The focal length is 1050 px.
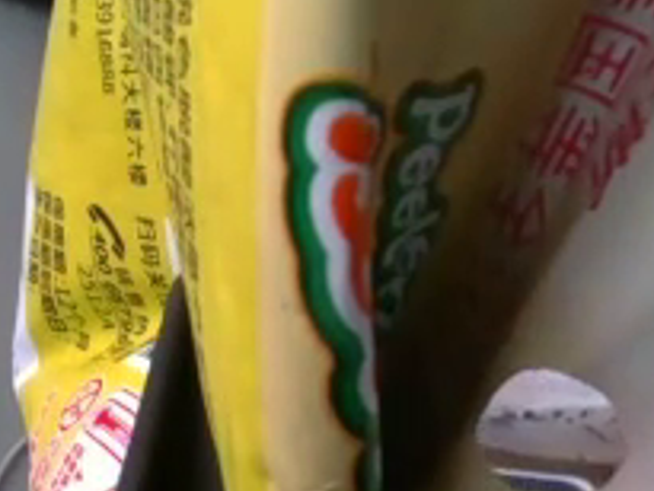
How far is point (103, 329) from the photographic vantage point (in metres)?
0.128

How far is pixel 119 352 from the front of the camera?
12.6 centimetres

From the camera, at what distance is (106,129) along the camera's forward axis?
4.75 inches

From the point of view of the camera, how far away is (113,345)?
5.01 inches

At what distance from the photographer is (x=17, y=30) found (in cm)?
192.8
